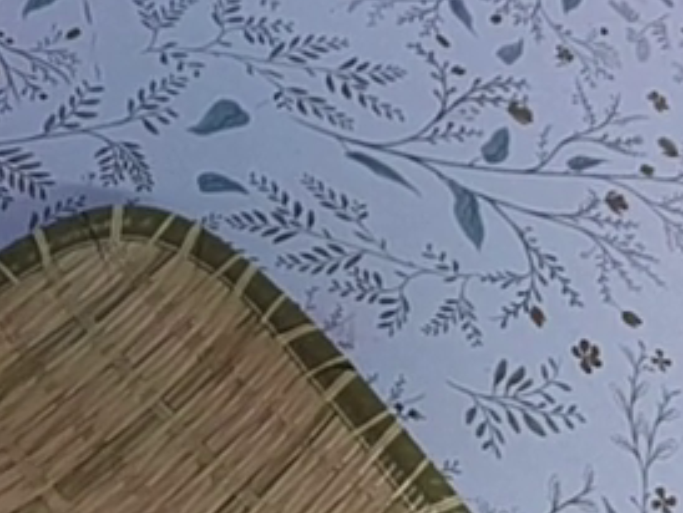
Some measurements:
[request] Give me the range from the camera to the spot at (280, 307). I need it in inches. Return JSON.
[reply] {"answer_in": 12.6}
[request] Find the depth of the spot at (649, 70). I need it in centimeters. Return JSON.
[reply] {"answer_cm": 53.6}
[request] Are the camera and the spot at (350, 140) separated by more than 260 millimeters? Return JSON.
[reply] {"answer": true}
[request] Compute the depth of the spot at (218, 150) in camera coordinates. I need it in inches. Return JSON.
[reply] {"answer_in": 15.5}
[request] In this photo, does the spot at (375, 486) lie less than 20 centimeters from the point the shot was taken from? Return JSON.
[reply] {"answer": false}
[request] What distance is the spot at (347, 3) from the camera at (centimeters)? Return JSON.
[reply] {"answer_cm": 47.4}
